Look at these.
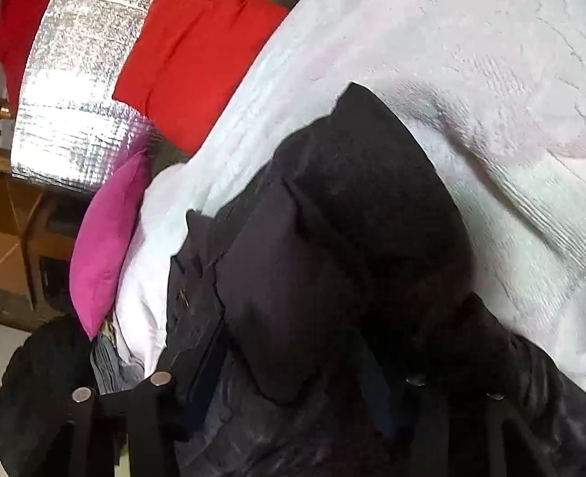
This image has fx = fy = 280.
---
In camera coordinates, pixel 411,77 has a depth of 150 millimetres.
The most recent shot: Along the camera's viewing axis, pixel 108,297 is 551 millimetres out.
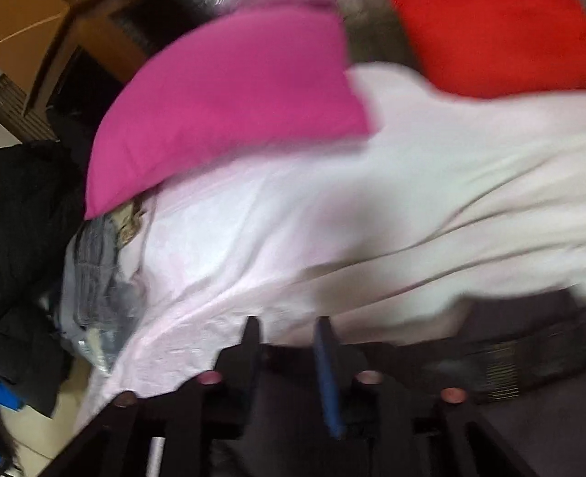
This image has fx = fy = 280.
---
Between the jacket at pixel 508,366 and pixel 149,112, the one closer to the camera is the jacket at pixel 508,366.
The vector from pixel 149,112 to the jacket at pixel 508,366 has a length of 340 millimetres.
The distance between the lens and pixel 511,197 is 175 millimetres.
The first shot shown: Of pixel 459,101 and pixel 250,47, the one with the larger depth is pixel 250,47.
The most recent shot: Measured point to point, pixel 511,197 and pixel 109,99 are 722 millimetres apart.
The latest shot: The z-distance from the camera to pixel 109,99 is 476 millimetres.
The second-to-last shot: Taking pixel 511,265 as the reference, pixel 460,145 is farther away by 27 millimetres.
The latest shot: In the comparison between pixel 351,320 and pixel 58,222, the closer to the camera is pixel 351,320.
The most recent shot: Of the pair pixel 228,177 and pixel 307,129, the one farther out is pixel 228,177.
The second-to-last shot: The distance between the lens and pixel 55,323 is 627 millimetres.
